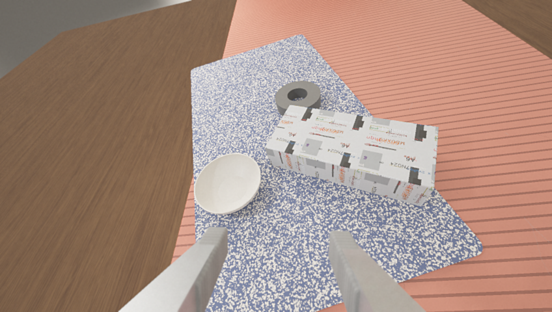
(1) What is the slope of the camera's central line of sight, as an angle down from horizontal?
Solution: approx. 51°
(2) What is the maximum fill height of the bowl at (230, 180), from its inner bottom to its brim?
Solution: approx. 0.021 meters
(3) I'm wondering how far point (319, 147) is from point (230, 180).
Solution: approx. 0.123 meters
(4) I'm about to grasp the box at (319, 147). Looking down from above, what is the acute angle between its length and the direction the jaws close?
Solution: approx. 23°
